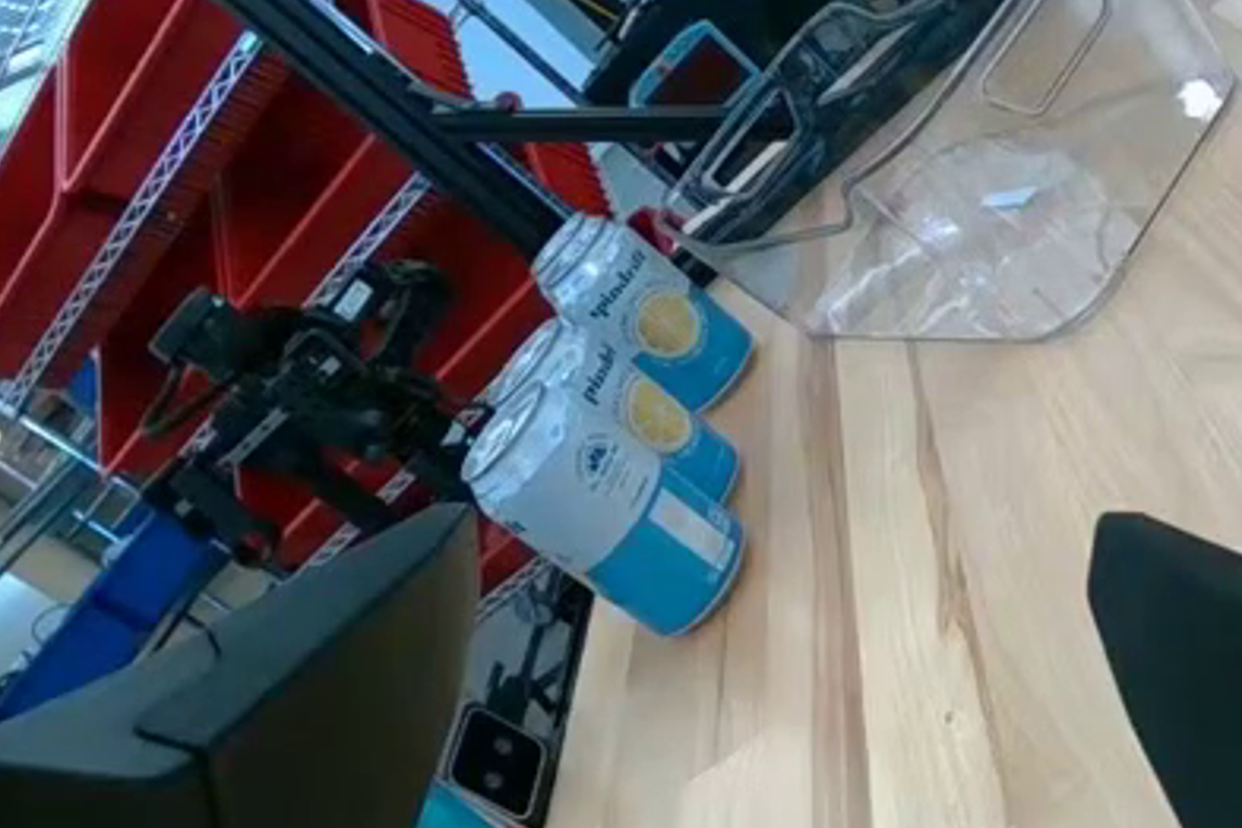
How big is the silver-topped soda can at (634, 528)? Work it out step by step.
True size ≈ 12.6 cm
Opposite edges: (491, 424), (724, 593)
Size in the image = √((724 - 491)² + (593 - 424)²) = 288 px
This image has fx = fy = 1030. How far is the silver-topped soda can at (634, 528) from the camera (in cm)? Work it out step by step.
Distance = focal length · true size / size in the image = 1030 · 12.6 / 288 = 45.1 cm
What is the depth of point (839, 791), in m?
0.321
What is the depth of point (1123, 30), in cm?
51.3
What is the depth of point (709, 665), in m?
0.430
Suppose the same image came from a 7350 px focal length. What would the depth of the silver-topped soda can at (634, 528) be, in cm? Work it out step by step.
Distance = focal length · true size / size in the image = 7350 · 12.6 / 288 = 321.6 cm
